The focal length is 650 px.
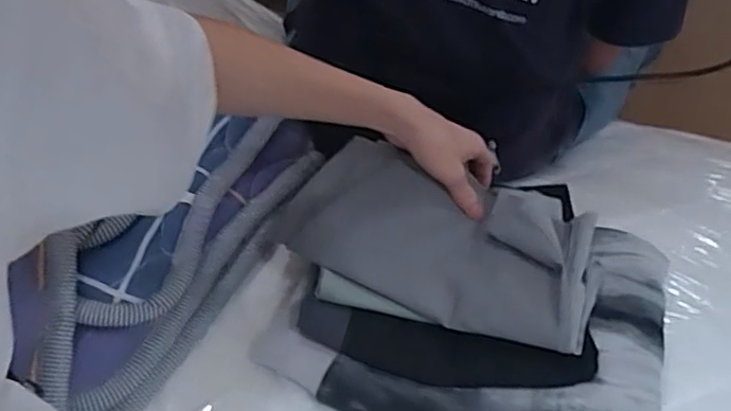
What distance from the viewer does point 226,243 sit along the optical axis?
0.648 metres

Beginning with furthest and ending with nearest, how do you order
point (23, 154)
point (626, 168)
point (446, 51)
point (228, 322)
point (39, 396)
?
1. point (626, 168)
2. point (446, 51)
3. point (228, 322)
4. point (39, 396)
5. point (23, 154)

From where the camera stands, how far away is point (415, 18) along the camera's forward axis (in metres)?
0.654

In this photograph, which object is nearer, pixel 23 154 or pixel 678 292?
pixel 23 154

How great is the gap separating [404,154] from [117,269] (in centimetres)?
27.6

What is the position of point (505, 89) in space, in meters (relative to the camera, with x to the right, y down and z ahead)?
(0.152, -0.125, 0.707)

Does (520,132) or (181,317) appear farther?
(520,132)

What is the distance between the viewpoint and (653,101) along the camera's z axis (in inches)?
82.54

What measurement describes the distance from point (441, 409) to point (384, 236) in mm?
155

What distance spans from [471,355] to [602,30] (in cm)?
44.4

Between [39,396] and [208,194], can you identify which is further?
[208,194]

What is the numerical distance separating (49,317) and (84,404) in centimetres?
7.6

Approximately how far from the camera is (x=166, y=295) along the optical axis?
57.1 cm

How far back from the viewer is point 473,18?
2.127ft

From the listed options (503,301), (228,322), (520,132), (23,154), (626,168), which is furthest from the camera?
(626,168)

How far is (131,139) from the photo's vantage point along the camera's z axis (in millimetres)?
354

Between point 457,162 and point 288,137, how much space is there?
229mm

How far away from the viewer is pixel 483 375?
55.8 cm

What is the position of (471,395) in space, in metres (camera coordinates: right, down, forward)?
(0.090, 0.161, 0.553)

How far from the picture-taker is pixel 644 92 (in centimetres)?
212.5

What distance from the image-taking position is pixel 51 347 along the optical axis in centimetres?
50.4

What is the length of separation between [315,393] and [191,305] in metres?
0.137

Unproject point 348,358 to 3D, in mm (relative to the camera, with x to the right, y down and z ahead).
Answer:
(-15, 134, 572)
